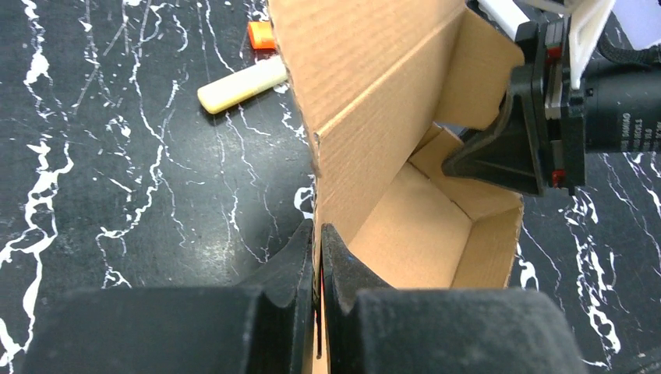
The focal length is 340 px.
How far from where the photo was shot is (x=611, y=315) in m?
0.32

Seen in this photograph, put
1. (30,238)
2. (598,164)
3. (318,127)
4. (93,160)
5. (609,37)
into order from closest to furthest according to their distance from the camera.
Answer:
(318,127)
(30,238)
(93,160)
(598,164)
(609,37)

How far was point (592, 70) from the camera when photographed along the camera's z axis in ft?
0.60

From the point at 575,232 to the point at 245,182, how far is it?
337 millimetres

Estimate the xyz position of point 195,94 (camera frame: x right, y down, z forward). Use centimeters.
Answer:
(-11.0, -8.2, 28.7)

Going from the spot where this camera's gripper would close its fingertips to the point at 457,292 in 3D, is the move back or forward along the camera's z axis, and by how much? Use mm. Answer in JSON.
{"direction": "back", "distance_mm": 116}

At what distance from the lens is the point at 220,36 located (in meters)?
0.31

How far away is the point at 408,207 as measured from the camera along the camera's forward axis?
28.4cm

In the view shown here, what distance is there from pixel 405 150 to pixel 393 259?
93mm

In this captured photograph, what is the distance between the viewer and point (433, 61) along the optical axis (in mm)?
181

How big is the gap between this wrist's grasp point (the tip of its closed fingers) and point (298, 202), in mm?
133

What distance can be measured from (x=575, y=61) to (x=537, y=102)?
24mm

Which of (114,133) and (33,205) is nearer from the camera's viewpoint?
(33,205)

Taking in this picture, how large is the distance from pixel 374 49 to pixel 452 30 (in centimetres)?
8.9

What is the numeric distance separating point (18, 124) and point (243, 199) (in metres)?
0.17

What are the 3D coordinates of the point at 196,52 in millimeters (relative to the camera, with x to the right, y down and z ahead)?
(-115, -123, 300)

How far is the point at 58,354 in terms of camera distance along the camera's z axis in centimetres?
3.0

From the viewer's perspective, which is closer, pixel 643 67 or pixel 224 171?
pixel 643 67

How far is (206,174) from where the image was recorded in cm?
26.8

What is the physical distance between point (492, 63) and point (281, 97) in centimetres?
17.4

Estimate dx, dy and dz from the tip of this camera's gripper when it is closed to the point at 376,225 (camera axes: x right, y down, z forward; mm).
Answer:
(44, 10, 120)

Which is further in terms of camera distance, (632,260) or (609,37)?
(609,37)

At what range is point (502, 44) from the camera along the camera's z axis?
20.2cm

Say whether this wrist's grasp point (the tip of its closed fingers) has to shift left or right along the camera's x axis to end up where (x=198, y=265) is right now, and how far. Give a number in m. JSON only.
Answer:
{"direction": "left", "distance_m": 0.090}

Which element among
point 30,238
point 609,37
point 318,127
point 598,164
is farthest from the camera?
point 609,37

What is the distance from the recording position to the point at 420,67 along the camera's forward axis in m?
0.17

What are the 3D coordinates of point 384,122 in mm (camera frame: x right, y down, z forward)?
(28, -31, 157)
